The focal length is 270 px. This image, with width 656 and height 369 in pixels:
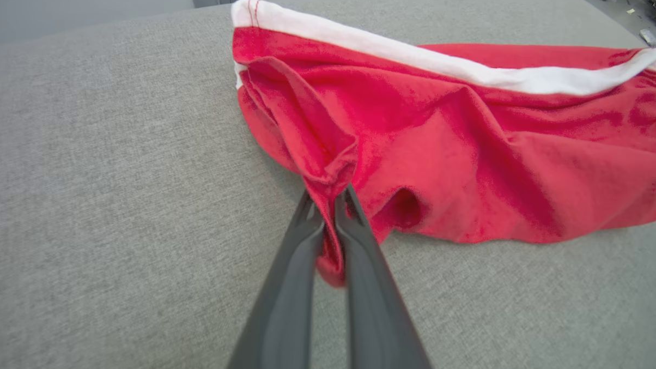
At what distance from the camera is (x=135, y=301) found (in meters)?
0.107

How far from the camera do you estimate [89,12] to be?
1.224 ft

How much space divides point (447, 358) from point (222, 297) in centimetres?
10.3

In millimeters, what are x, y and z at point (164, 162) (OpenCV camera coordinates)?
(-87, -12, 137)

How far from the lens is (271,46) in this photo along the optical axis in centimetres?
15.2

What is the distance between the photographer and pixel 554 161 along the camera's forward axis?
156mm

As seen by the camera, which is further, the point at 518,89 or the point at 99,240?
the point at 518,89

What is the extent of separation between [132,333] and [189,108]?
0.390 feet

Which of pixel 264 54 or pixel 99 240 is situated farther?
pixel 264 54

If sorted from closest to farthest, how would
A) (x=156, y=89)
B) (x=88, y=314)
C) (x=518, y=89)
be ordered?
(x=88, y=314) → (x=156, y=89) → (x=518, y=89)

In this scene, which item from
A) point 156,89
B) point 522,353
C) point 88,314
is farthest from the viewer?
point 156,89

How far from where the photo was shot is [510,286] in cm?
14.2

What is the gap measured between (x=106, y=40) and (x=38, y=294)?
17.5cm

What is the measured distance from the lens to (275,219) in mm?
133

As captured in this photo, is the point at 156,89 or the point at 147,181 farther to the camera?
the point at 156,89

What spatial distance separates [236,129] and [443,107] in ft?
0.415

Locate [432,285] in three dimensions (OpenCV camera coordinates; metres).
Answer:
(0.051, 0.050, 0.133)

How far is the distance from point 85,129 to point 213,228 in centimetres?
9.5

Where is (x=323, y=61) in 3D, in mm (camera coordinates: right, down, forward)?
(-3, -74, 157)

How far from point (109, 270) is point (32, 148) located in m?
0.085

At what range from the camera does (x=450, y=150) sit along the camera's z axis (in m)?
0.156

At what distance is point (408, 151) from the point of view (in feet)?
0.471

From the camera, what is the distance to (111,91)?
15.3 centimetres
